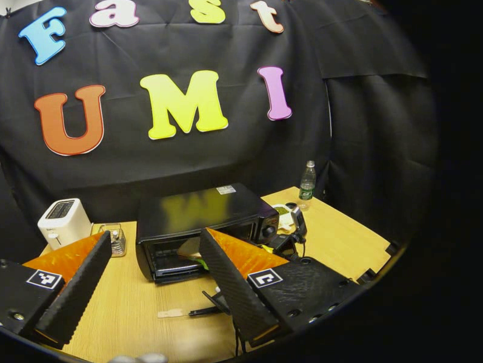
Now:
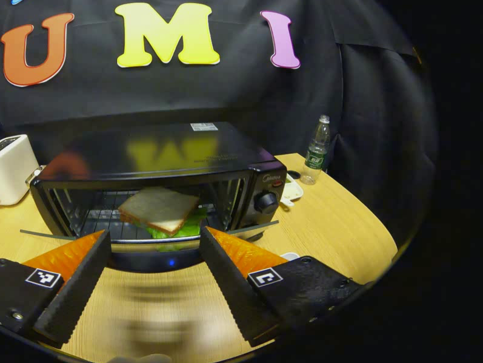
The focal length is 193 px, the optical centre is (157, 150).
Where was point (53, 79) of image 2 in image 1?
[94, 150]
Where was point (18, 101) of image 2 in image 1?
[63, 168]
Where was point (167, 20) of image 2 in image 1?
[184, 92]
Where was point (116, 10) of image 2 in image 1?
[141, 82]
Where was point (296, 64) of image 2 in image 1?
[288, 114]
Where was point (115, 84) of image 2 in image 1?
[147, 152]
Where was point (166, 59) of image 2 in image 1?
[187, 130]
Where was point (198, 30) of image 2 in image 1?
[209, 98]
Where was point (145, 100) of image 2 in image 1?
[174, 164]
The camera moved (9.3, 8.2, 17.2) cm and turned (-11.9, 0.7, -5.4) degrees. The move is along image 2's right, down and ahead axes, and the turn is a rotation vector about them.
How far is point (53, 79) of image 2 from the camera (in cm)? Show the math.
In image 1: (94, 150)
Lens distortion: too large to triangulate
Estimated depth: about 50.4 cm
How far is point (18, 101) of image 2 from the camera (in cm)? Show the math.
In image 1: (63, 168)
Lens distortion: too large to triangulate
Estimated depth: about 50.8 cm
